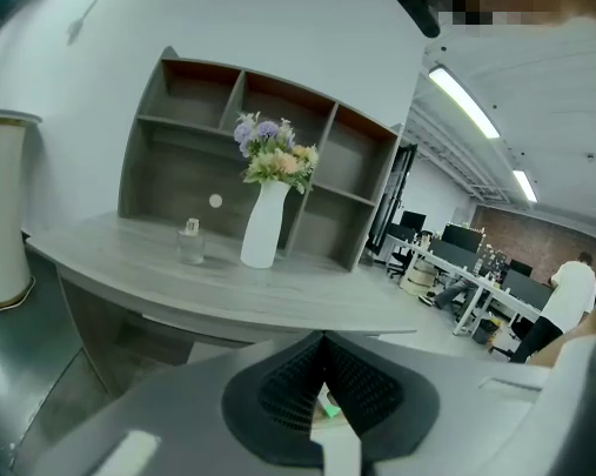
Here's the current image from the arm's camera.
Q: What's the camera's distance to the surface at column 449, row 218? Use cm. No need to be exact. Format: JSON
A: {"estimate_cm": 330}
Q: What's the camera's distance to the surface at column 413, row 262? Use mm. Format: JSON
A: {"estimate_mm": 2457}
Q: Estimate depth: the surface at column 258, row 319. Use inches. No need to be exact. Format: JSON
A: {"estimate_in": 11}
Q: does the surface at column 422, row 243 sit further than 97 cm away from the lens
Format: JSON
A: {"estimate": true}
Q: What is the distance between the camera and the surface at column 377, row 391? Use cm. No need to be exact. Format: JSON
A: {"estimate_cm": 6}
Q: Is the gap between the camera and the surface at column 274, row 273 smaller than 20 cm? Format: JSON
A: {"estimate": false}
